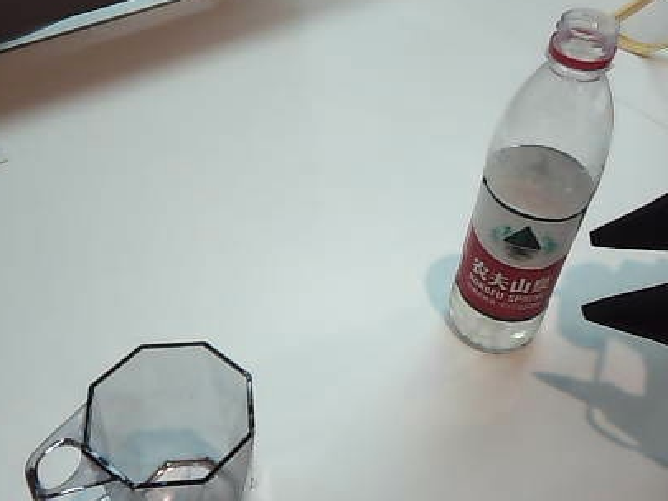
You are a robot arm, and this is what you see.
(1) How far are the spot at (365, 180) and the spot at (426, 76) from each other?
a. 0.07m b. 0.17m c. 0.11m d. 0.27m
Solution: b.
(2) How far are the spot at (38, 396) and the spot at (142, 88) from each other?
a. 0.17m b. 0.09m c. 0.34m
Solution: c.
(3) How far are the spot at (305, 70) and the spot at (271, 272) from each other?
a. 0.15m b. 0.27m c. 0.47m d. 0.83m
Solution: b.
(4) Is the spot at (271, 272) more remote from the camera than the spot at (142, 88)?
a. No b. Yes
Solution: a.
